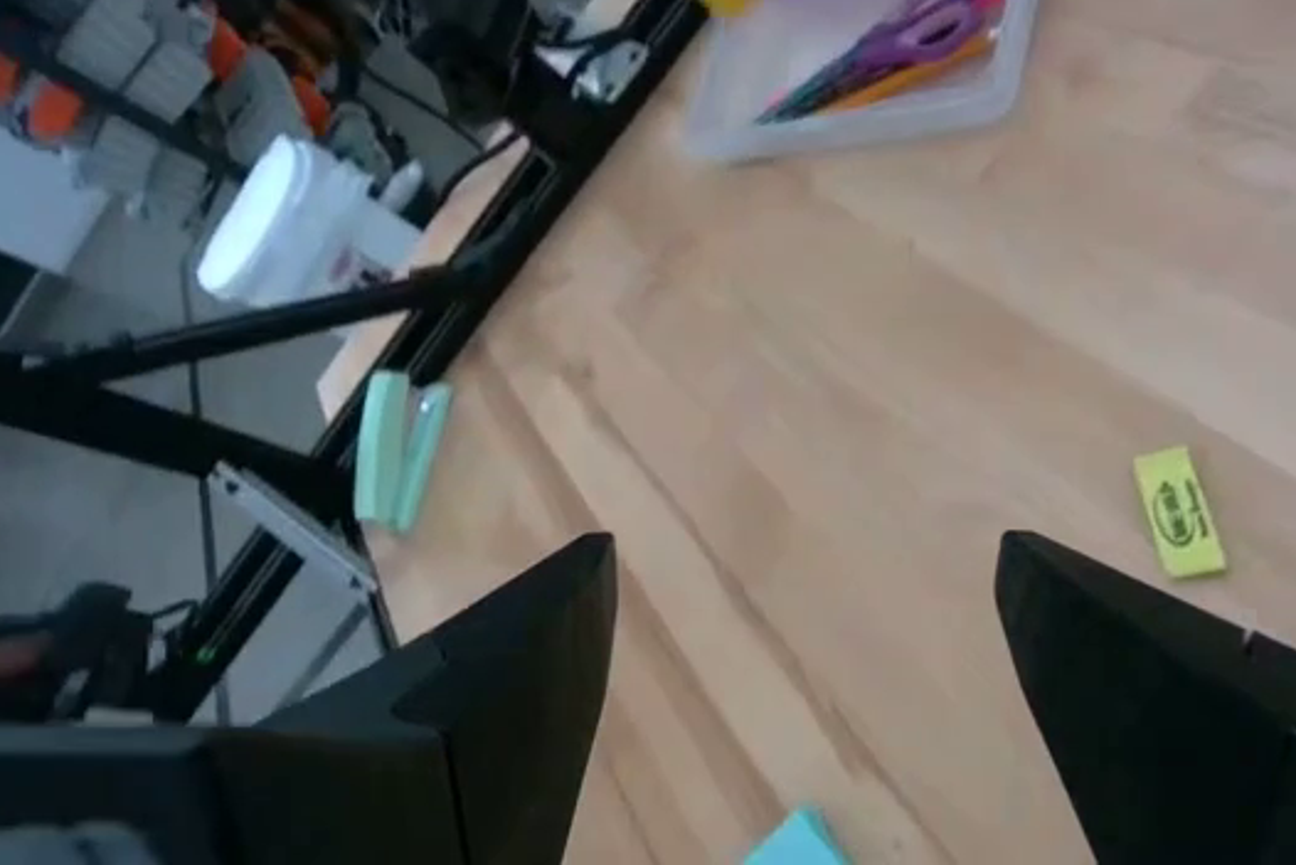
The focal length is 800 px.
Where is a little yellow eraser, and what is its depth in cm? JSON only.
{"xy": [1181, 521], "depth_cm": 29.0}
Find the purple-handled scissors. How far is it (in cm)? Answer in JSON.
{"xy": [935, 18], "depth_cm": 42.7}
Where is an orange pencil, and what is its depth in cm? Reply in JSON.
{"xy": [875, 92], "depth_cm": 45.7}
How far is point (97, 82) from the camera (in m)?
2.03
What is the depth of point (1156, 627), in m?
0.07
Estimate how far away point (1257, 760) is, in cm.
6.1
